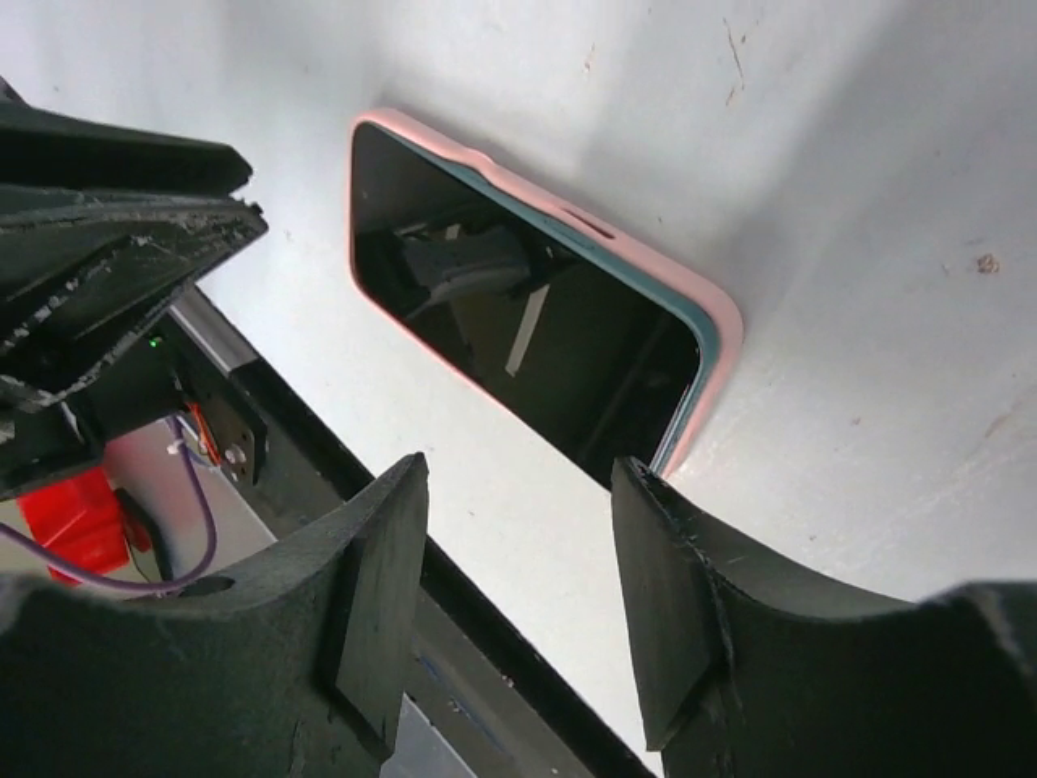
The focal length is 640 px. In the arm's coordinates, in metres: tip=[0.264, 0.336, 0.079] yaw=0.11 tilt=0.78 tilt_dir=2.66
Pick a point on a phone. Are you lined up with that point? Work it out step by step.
Phone: at (603, 341)
Going straight down, the gripper lands at: (636, 385)
Offset right in the image ~ -0.012 m
Offset up in the image ~ 0.011 m
Image right, in the arm's axes = (cos(yaw), sin(yaw)) = (cos(0.11), sin(0.11)) = (0.994, 0.110)
Image up, in the arm's axes = (-sin(yaw), cos(yaw)) = (-0.110, 0.994)
Move = offset right * image right + offset up * image up = -0.012 * (0.994, 0.110) + 0.011 * (-0.110, 0.994) = (-0.013, 0.010) m
Goal = tip + move = (0.264, 0.336) + (-0.013, 0.010) = (0.251, 0.346) m
Distance to move = sqrt((-0.013)**2 + 0.010**2) = 0.016 m
Lined up (within 0.02 m)? 0.016 < 0.02, so yes
